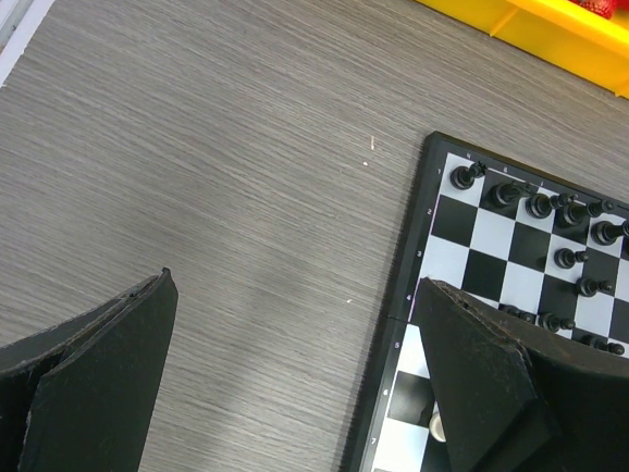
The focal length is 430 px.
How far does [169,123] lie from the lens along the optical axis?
0.949 feet

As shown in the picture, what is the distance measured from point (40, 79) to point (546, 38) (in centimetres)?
36.9

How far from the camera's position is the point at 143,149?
28.3cm

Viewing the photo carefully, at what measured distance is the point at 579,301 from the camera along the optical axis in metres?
0.32

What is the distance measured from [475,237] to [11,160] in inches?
12.38

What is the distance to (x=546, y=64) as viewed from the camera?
36.1 centimetres

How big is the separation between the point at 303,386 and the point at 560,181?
24.8 cm

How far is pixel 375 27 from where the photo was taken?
33.2 cm

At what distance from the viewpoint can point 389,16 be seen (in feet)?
1.10

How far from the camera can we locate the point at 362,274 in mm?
303

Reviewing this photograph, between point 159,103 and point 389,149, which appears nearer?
point 159,103

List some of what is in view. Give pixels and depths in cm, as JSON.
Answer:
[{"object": "table", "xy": [176, 136], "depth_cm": 28.9}]

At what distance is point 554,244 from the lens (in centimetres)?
32.0

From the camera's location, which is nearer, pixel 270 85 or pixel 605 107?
pixel 270 85

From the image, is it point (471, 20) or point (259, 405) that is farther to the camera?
point (471, 20)

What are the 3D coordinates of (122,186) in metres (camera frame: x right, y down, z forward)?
(-0.126, -0.033, 0.277)

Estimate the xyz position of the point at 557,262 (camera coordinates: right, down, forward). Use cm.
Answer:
(18.0, 2.0, 31.7)

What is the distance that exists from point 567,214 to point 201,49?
0.966 feet
